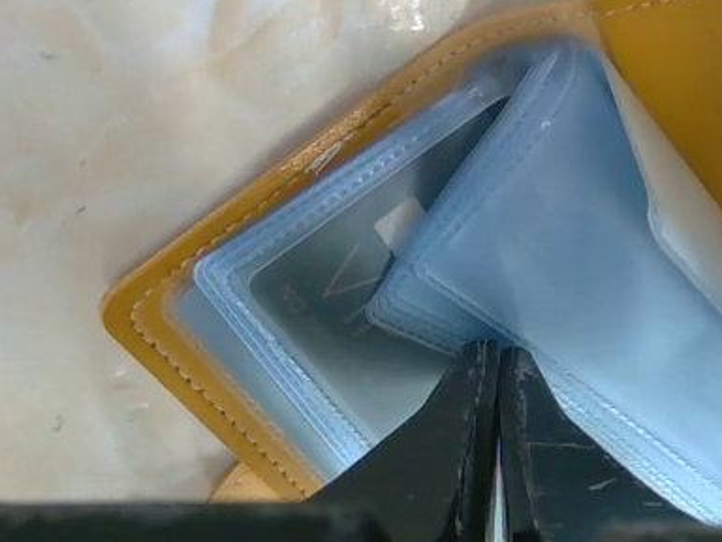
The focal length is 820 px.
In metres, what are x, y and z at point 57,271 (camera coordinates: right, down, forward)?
(-0.046, 0.000, 0.135)

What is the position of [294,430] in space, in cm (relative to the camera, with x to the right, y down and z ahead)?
(-1.1, 2.7, 14.1)

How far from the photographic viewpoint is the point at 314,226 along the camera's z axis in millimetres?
132

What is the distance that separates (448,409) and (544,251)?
0.035 m

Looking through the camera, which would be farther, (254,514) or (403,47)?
(403,47)

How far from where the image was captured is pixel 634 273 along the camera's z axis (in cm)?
12.8

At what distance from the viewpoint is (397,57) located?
5.40 inches

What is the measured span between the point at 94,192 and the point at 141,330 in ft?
0.077

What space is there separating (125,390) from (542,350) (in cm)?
7.1

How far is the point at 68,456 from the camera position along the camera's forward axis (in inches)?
5.75

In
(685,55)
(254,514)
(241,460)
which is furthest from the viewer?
(241,460)

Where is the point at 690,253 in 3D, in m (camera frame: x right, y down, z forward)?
(0.051, -0.003, 0.120)

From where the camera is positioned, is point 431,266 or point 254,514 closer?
point 254,514

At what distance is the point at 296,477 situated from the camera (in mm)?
155

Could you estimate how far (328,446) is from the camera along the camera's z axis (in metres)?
0.141

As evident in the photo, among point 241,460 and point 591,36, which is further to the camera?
point 241,460

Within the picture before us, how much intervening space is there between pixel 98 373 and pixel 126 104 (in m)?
0.045

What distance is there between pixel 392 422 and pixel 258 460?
0.093ft

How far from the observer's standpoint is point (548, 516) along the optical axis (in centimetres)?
7.1

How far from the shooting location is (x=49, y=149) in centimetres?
12.8

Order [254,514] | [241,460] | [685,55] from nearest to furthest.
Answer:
[254,514], [685,55], [241,460]

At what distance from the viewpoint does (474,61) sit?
13.6cm
